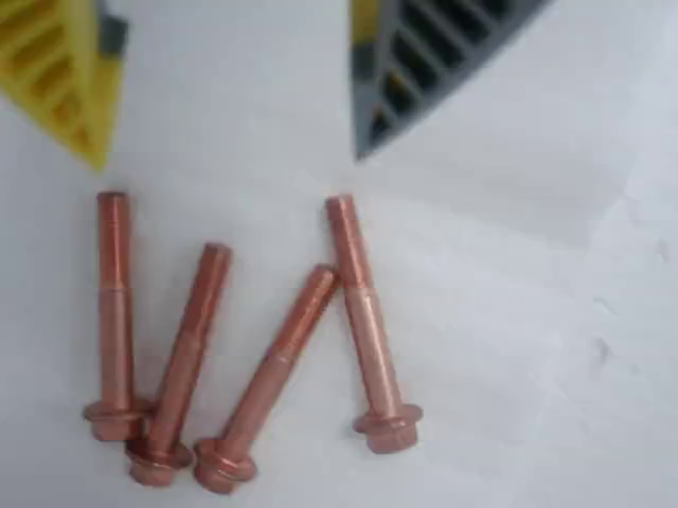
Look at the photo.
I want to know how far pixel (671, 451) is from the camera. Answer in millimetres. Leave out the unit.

236

